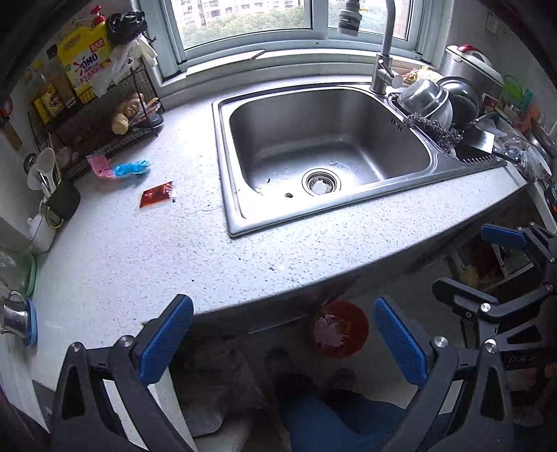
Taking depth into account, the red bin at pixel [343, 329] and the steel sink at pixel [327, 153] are 66.6 cm apart.
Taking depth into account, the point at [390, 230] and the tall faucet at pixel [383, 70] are 44.0 cm apart.
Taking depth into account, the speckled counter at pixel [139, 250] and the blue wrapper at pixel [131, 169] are 17.6 cm apart.
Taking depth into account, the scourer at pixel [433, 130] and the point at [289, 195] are 39.3 cm apart.
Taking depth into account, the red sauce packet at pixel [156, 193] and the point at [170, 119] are 26.9 cm apart.
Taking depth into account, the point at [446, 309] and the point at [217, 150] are 125.0 cm apart.
